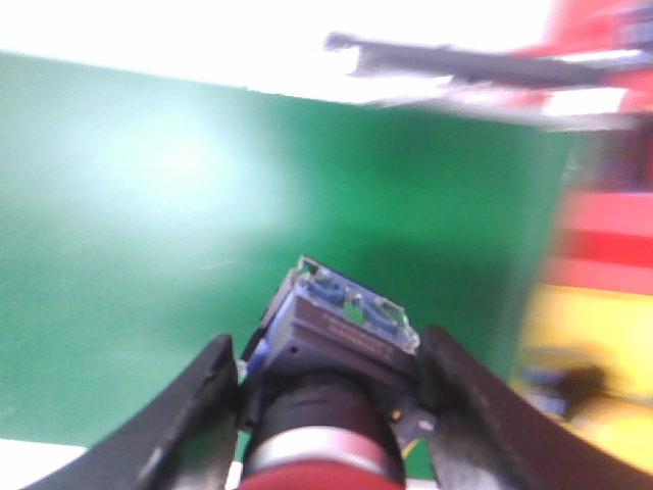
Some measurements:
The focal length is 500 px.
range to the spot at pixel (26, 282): 18.5 centimetres
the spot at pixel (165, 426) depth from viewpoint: 7.6 centimetres
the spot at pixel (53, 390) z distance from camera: 19.5 centimetres
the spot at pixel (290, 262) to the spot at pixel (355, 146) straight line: 4.9 centimetres
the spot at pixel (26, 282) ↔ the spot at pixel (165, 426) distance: 13.9 centimetres
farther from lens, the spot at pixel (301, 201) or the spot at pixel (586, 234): the spot at pixel (586, 234)
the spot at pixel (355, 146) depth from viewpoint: 17.9 centimetres
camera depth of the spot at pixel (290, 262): 18.9 centimetres
